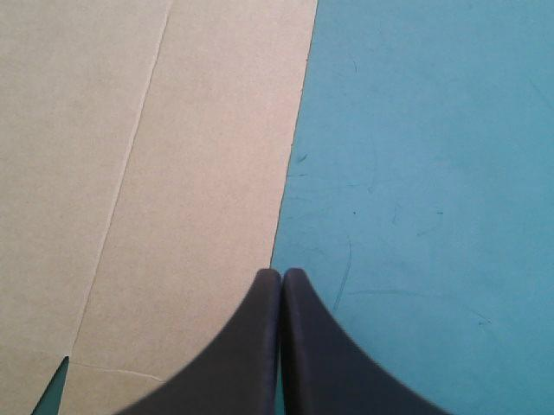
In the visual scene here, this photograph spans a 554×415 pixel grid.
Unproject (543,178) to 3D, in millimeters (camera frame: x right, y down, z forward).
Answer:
(162, -5, 262)

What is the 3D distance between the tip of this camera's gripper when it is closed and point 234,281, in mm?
132

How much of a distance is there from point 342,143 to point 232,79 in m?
0.084

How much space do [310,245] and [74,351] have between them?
145 millimetres

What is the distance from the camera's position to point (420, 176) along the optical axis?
26.4 cm

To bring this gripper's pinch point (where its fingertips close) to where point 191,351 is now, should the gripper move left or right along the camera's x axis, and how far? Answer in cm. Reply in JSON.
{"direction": "left", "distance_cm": 4.9}

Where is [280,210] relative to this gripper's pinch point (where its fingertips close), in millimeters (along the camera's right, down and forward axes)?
(2, -18, 139)

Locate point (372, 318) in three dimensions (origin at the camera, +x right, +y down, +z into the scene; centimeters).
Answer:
(5.5, 7.5, 24.4)

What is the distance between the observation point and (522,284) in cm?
24.7

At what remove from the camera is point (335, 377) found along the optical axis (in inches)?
2.74

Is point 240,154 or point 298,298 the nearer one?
point 298,298

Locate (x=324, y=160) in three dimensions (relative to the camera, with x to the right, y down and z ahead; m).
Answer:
(0.030, -0.017, 0.268)

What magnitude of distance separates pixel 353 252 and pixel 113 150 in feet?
0.530

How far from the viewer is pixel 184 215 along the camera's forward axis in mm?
260

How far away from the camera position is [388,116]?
274 mm

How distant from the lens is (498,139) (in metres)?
0.269

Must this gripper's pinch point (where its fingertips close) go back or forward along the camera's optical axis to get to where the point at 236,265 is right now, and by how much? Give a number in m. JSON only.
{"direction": "forward", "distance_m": 0.130}

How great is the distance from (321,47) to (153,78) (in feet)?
0.371

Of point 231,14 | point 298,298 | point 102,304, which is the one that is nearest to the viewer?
point 298,298

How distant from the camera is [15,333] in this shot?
0.800 feet

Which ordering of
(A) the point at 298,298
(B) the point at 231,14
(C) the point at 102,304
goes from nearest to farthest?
(A) the point at 298,298
(C) the point at 102,304
(B) the point at 231,14

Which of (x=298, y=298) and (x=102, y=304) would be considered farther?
(x=102, y=304)

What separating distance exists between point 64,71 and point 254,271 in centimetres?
18.3

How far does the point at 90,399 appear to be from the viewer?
23.5 centimetres

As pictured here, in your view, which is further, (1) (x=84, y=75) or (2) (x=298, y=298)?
(1) (x=84, y=75)

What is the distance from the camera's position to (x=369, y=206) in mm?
260

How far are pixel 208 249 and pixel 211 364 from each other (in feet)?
0.604
